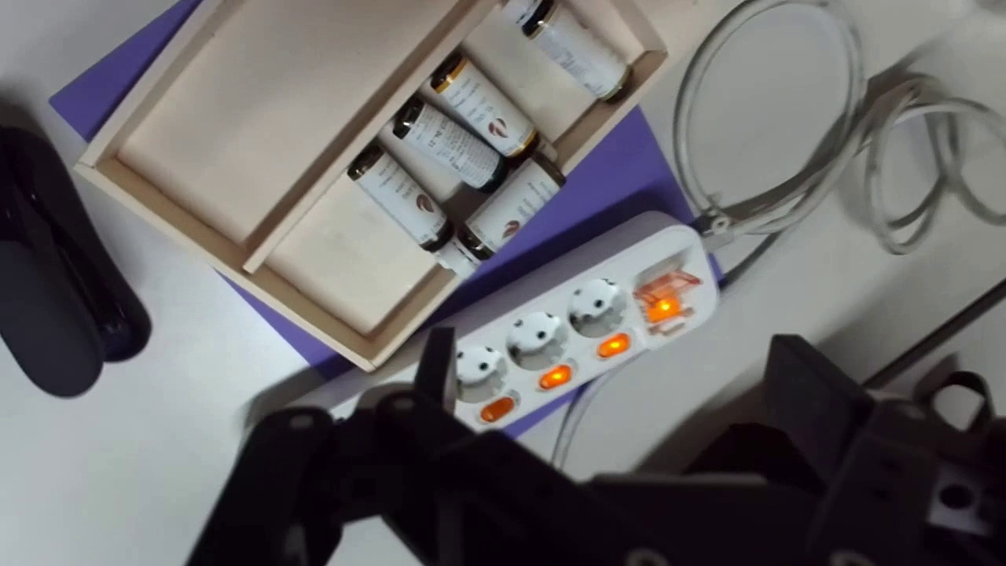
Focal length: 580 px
Now find how far the bottle at x=431, y=132 is from the power strip at x=623, y=295. No need to be exact. Reply in plain English.
Around 0.15 m.

longest dimension the bottle at x=431, y=132
No need to be exact. Reply in plain English.
I make the bottle at x=431, y=132 about 0.07 m.

is the bottle at x=431, y=132 thinner than 0.01 m across
Return a boolean.
false

Need depth of the power strip from the camera. No need to be exact. Reply in plain English.
The power strip sits about 0.35 m away.

